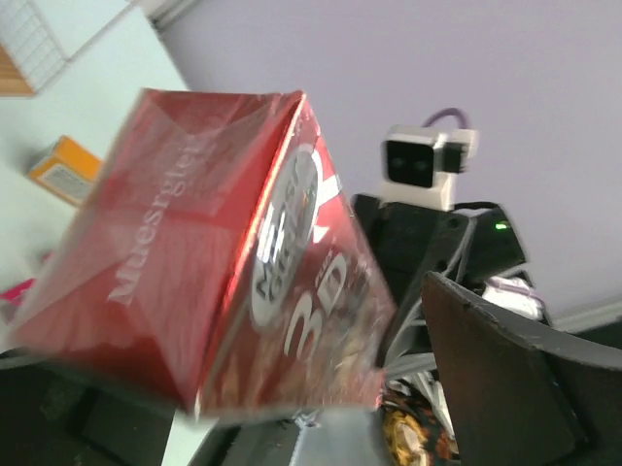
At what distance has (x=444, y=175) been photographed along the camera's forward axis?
0.29 m

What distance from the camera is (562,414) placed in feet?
0.22

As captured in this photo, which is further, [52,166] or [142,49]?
[142,49]

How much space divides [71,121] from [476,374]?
1.912 ft

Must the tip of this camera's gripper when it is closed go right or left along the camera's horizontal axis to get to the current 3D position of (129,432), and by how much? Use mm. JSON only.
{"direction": "left", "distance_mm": 44}

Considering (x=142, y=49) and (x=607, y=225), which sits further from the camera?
(x=607, y=225)

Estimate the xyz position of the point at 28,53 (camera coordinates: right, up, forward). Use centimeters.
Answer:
(-34.2, 21.8, 45.1)

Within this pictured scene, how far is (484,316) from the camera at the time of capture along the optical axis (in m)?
0.10

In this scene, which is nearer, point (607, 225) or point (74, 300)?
point (74, 300)

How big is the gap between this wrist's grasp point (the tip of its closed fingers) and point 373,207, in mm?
152

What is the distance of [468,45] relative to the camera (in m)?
0.75

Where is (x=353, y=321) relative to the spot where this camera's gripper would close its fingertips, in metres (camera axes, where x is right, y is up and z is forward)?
(0.017, -0.016, 0.000)

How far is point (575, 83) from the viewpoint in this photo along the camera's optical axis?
729mm

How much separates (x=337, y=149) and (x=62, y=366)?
0.84 meters

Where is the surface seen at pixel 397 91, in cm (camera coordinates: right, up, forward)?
(17.6, 30.7, 80.6)

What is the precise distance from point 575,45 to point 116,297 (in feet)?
2.99

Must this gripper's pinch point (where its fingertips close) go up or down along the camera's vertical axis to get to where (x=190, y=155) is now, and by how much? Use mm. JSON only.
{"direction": "up", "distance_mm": 34}

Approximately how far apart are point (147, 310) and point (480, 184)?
0.87m

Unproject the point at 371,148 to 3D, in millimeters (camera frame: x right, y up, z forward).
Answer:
(129, 198, 855)

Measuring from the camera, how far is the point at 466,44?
0.75m

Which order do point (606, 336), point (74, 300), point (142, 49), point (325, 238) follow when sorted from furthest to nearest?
point (606, 336) → point (142, 49) → point (325, 238) → point (74, 300)

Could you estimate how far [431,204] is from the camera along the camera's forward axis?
293 mm

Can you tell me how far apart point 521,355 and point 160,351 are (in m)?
0.07

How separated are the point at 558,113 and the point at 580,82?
0.209 feet

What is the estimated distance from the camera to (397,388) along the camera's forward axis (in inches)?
42.54

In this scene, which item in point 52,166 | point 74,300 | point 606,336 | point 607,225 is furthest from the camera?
point 606,336

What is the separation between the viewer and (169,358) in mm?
64
